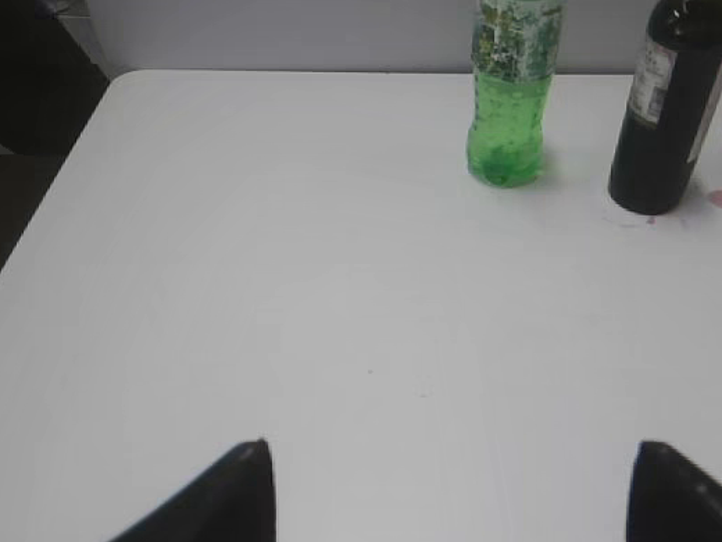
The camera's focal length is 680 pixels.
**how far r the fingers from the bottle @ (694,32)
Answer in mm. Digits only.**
411

